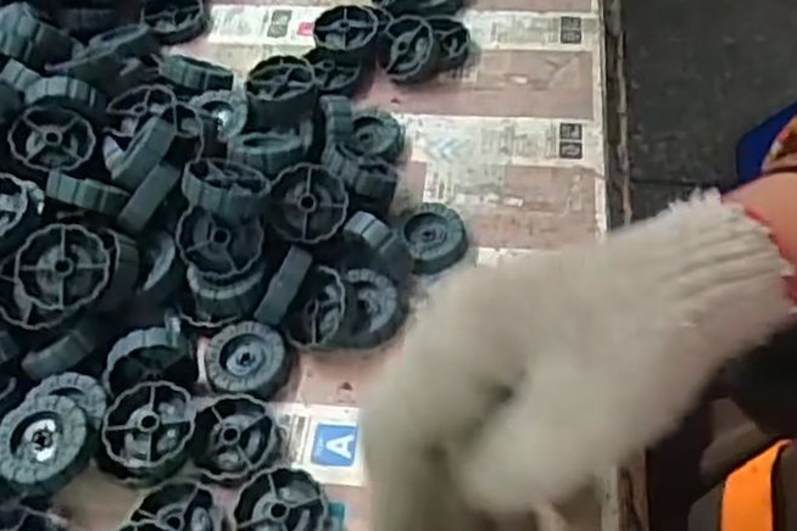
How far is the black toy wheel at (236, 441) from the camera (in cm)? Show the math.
Endpoints: (191, 441), (283, 441)
True size ≈ 4.1 cm
Size in the image = 283 - 191 = 92 px
Focal length ≈ 850 px
Distance from the camera = focal length × true size / size in the image = 850 × 4.1 / 92 = 37.9 cm
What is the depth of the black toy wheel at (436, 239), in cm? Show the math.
Endpoints: (436, 203), (436, 275)
True size ≈ 3.8 cm
Size in the image = 275 - 203 = 72 px
Distance from the camera = focal length × true size / size in the image = 850 × 3.8 / 72 = 44.9 cm
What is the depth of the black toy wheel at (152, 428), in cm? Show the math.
Endpoints: (145, 381), (145, 487)
True size ≈ 4.7 cm
Size in the image = 487 - 381 = 106 px
Distance from the camera = focal length × true size / size in the image = 850 × 4.7 / 106 = 37.7 cm
